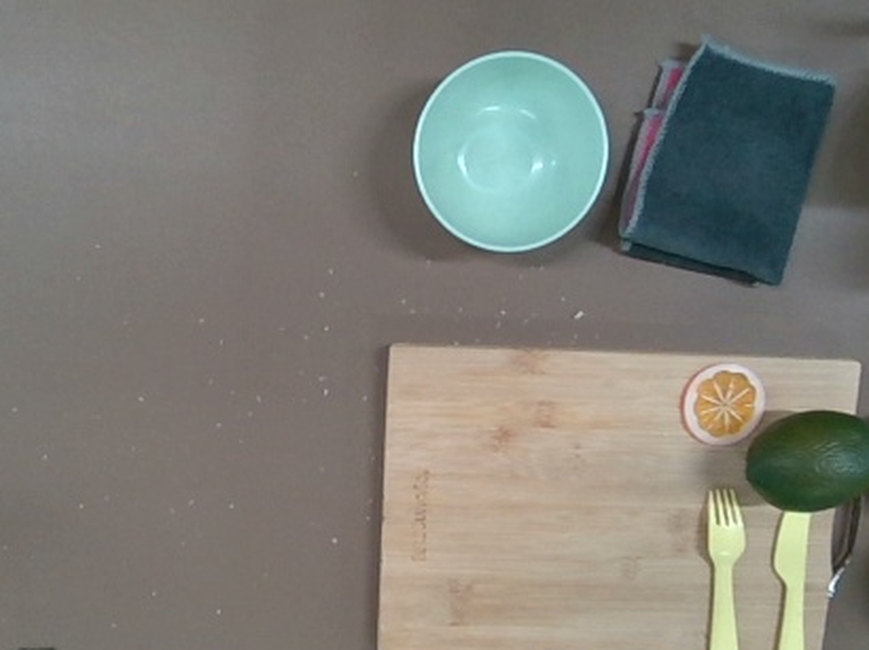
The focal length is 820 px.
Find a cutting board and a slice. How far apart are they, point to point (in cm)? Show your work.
Cutting board: at (550, 479), depth ~ 57.7 cm
Slice: at (723, 399), depth ~ 56.3 cm
Offset across the image ~ 13.0 cm
Depth offset = 57.7 - 56.3 = 1.4 cm
Total distance = sqrt(offset across the image**2 + depth offset**2) = sqrt(13.0**2 + 1.4**2) = 13.1 cm
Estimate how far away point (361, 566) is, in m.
0.603
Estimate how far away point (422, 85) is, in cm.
54.7
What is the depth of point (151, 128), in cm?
55.1
